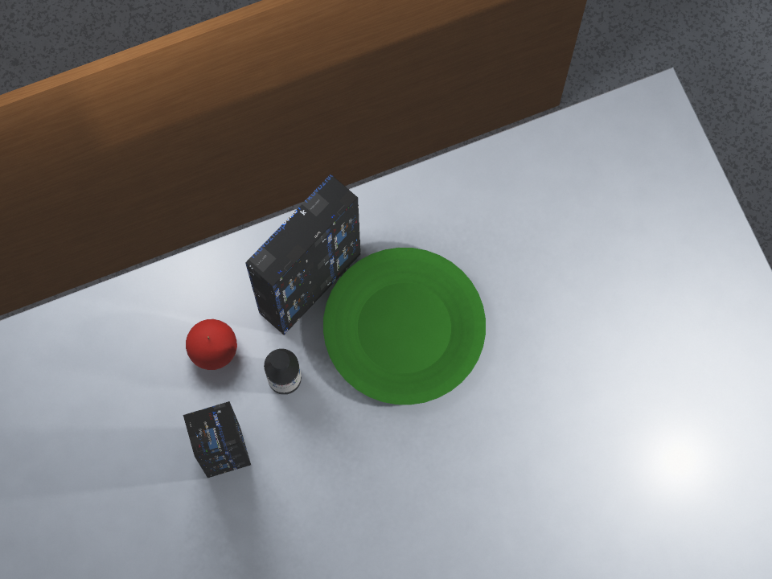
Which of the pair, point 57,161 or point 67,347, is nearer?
point 67,347

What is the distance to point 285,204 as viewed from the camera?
12.125 ft

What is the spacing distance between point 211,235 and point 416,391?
1.119 meters

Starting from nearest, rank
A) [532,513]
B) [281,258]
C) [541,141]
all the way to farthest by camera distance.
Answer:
[281,258] < [532,513] < [541,141]

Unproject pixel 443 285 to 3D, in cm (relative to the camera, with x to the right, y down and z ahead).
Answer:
(9.6, -0.6, 275.9)

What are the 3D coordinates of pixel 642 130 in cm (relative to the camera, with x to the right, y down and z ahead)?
(44.2, -27.3, 284.7)

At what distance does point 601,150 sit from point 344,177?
0.959 meters

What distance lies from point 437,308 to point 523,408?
219 mm

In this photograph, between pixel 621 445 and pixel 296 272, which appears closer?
pixel 296 272

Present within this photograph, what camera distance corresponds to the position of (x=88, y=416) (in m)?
2.707

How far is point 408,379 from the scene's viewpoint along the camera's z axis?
8.916 feet

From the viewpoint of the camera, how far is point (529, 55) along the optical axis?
3.428 m

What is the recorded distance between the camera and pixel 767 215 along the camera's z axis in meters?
3.714

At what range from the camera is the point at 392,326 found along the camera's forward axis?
274.6 cm

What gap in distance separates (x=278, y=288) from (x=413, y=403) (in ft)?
1.109

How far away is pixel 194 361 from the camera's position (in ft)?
8.803

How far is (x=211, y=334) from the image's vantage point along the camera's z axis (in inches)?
104.99
